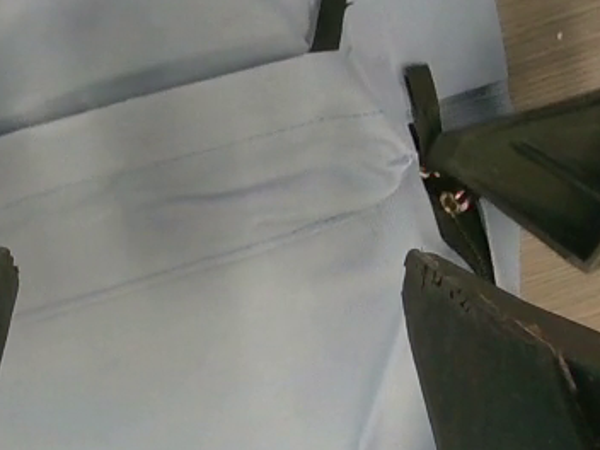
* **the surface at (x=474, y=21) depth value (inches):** 11
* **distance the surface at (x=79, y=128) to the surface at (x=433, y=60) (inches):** 6
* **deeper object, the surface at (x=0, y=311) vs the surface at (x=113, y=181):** surface at (x=113, y=181)
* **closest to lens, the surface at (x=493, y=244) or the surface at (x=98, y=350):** surface at (x=98, y=350)
